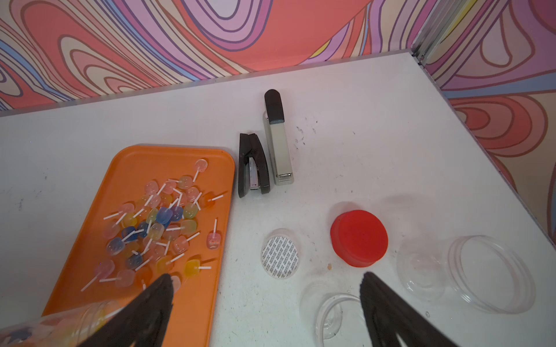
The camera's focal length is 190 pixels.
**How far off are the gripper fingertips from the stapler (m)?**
About 0.232 m.

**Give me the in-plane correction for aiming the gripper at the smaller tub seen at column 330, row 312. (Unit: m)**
0.079 m right and 0.175 m down, roughly.

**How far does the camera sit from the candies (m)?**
That's 0.295 m.

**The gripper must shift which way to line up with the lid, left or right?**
Pretty sure it's right.

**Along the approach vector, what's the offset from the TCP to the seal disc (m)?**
0.141 m or so.

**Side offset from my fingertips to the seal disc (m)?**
0.015 m right to line up with the seal disc.

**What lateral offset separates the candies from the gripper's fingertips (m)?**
Probably 0.166 m left.

